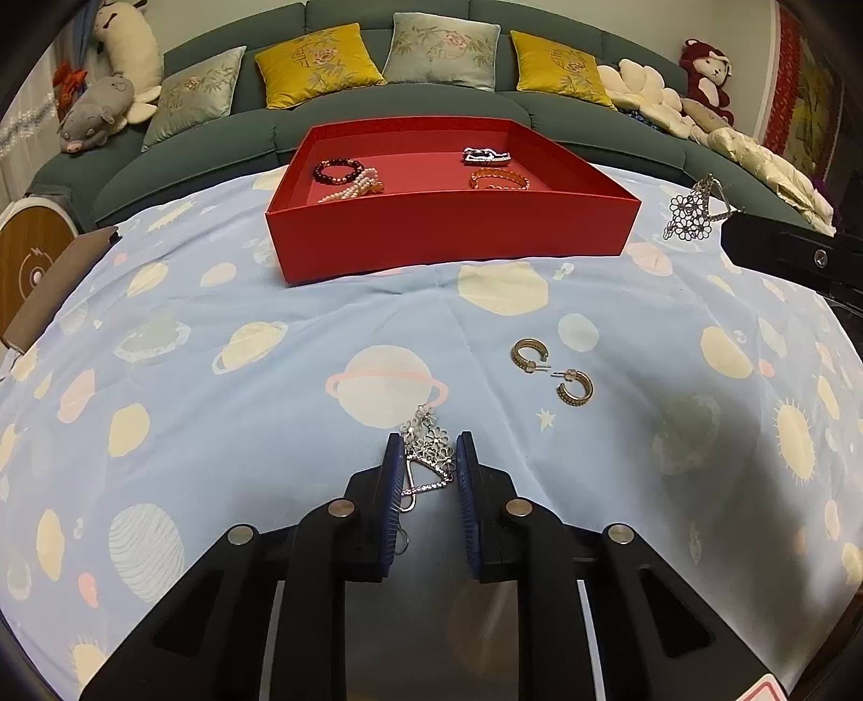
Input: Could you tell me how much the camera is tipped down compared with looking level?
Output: 51 deg.
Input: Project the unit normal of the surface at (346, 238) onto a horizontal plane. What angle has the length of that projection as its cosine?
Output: 1 deg.
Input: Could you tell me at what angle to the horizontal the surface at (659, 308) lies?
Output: 0 deg.
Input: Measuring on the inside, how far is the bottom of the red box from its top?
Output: 1.9 inches.
